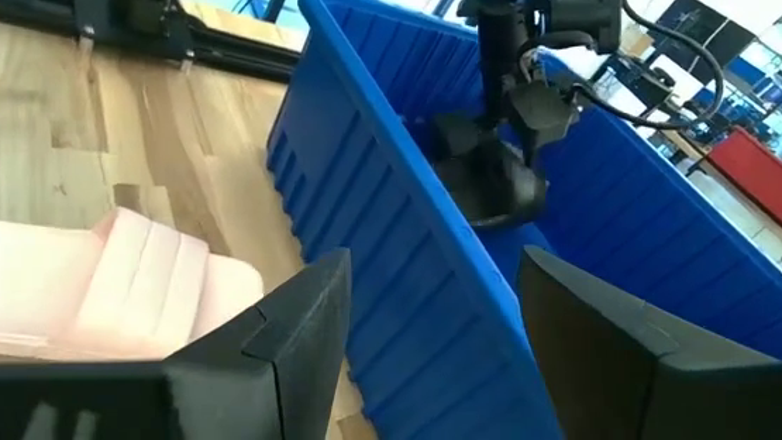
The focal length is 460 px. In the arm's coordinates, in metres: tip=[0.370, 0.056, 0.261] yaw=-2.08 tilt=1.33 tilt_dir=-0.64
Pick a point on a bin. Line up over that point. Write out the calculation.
Bin: at (445, 374)
Going straight down, the gripper lands: below the image
Offset right in the image ~ 0.117 m
Offset up in the image ~ 0.095 m
Image right, in the arm's axes = (cos(yaw), sin(yaw)) = (cos(-2.08), sin(-2.08)) = (-0.487, -0.873)
Image up, in the arm's axes = (-sin(yaw), cos(yaw)) = (0.873, -0.487)
Move = offset right * image right + offset up * image up = 0.117 * (-0.487, -0.873) + 0.095 * (0.873, -0.487) = (0.026, -0.148) m
New position = tip + move = (0.370, 0.056) + (0.026, -0.148) = (0.396, -0.092) m
Distance to move = sqrt(0.026**2 + (-0.148)**2) = 0.150 m
Lined up already (within 0.02 m)? 0.150 >= 0.02, so no
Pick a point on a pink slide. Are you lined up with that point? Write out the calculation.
Pink slide: at (116, 291)
Going straight down, the gripper lands: below the image
Offset right in the image ~ -0.094 m
Offset up in the image ~ 0.118 m
Image right, in the arm's axes = (cos(yaw), sin(yaw)) = (cos(-2.08), sin(-2.08)) = (-0.487, -0.873)
Image up, in the arm's axes = (-sin(yaw), cos(yaw)) = (0.873, -0.487)
Move = offset right * image right + offset up * image up = -0.094 * (-0.487, -0.873) + 0.118 * (0.873, -0.487) = (0.149, 0.025) m
New position = tip + move = (0.370, 0.056) + (0.149, 0.025) = (0.519, 0.081) m
Distance to move = sqrt(0.149**2 + 0.025**2) = 0.151 m
Lined up (within 0.02 m)? 0.151 >= 0.02, so no
